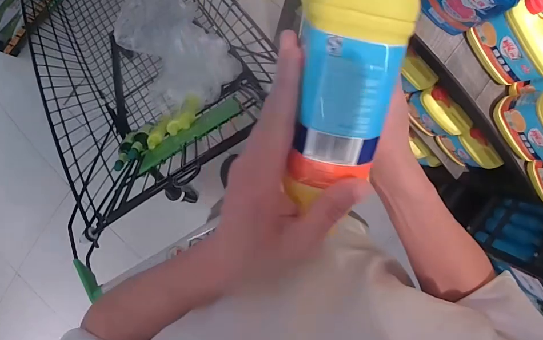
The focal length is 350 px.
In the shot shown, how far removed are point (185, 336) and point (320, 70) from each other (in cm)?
21.0

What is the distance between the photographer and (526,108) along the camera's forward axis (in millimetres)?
498

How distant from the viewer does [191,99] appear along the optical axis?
899mm

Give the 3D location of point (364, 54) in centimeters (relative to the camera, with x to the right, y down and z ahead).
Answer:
(5.0, -6.3, 17.9)

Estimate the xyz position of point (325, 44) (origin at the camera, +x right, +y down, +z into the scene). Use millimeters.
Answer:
(29, -67, 179)

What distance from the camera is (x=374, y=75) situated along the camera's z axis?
18.3 centimetres

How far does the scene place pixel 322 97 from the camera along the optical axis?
0.653 ft

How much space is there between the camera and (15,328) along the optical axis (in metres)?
1.545

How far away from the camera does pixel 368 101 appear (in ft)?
0.633

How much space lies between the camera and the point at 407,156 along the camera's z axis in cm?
29.0

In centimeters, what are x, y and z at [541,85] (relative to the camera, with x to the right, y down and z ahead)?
(50.3, -15.7, 49.7)

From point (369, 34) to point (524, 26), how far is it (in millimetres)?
464

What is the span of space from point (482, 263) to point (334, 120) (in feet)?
0.846

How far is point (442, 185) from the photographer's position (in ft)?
3.911

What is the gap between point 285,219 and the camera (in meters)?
0.224
